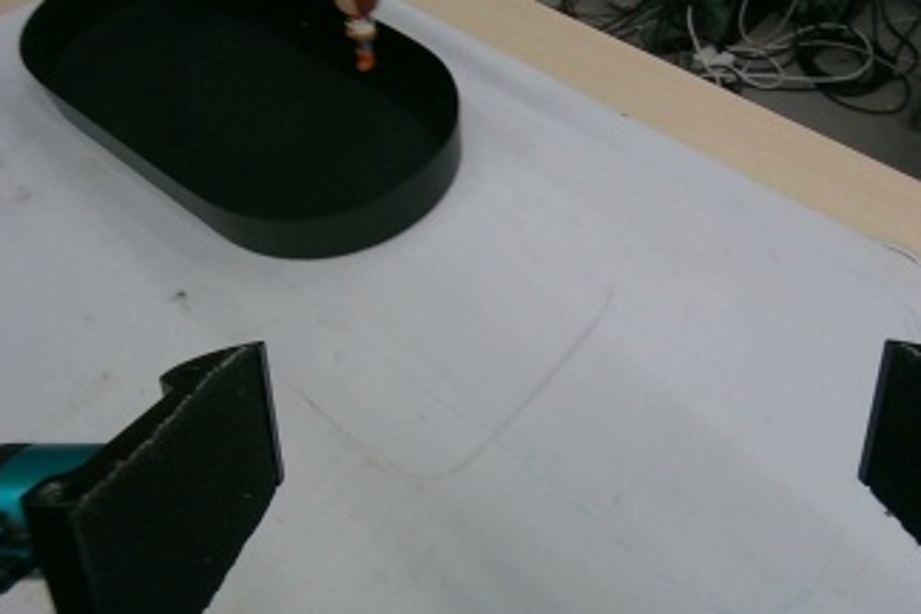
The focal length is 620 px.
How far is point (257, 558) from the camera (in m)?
0.233
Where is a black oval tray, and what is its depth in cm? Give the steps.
Position in the image: (299, 149)
Edges: (83, 129), (456, 129)
Size in the image = 456 - 83 = 373 px
Actual size ≈ 20.6 cm
Distance from the camera = focal length · actual size / size in the image = 620 · 20.6 / 373 = 34.2 cm
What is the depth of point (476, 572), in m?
0.230
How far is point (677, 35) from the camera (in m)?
1.415
